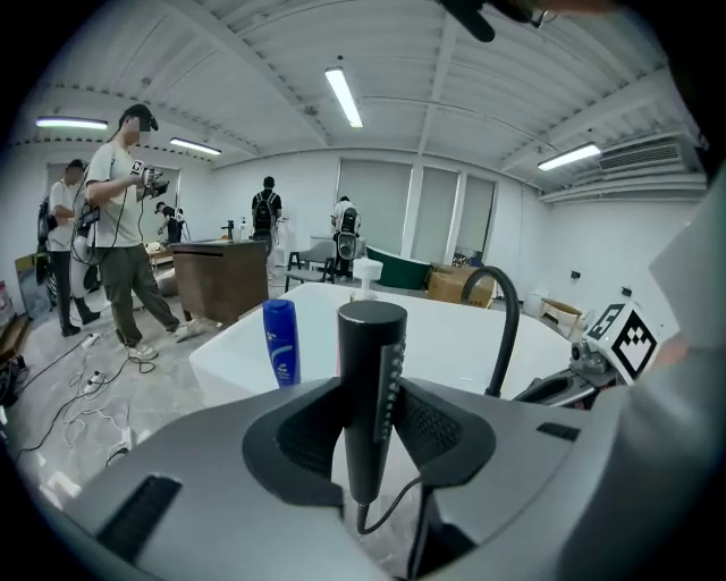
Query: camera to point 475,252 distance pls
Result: 3.37 m
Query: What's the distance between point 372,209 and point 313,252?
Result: 2.20 m
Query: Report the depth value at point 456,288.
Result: 2.15 m
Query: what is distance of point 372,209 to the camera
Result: 3.43 m
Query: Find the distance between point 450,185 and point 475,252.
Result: 1.54 m
